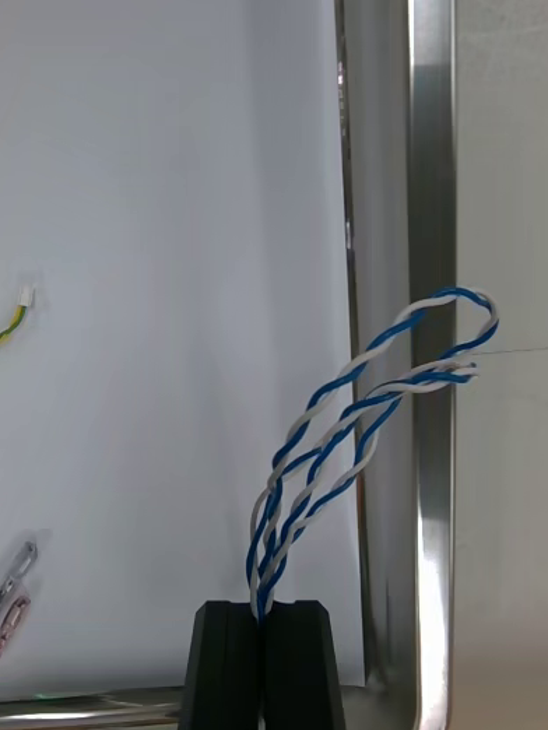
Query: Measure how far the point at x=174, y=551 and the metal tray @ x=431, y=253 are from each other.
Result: 13.1 cm.
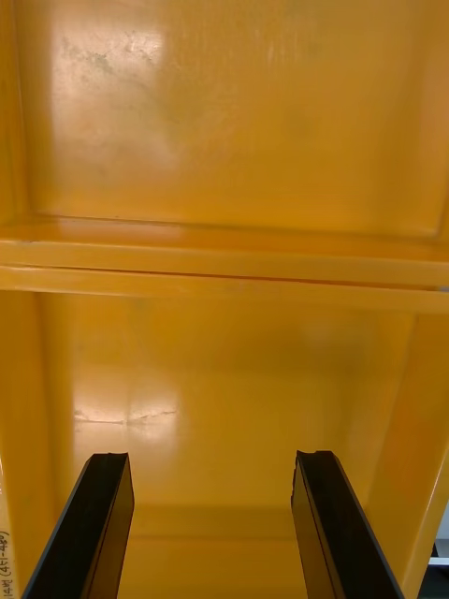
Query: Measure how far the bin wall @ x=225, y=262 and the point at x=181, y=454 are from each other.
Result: 20.3 cm.
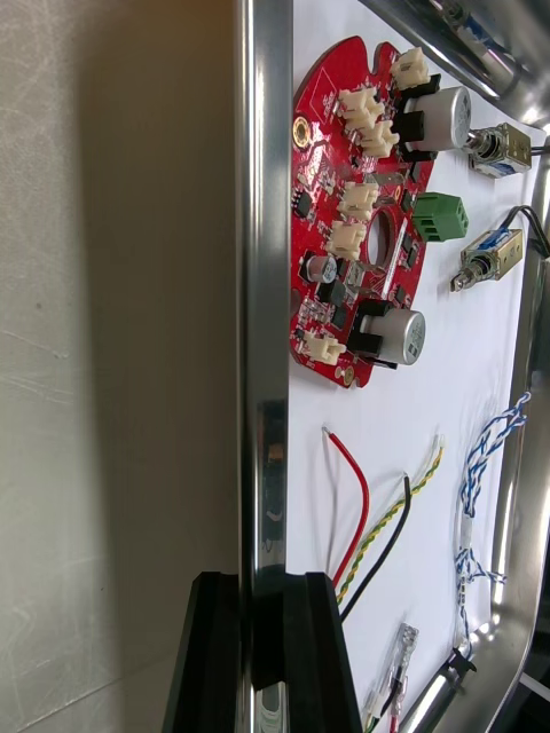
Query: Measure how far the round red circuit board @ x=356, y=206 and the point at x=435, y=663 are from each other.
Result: 29.2 cm.
